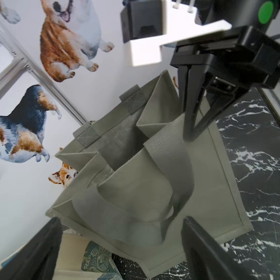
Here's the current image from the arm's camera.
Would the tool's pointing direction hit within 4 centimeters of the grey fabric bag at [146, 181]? no
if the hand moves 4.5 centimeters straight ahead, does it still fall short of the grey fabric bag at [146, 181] yes
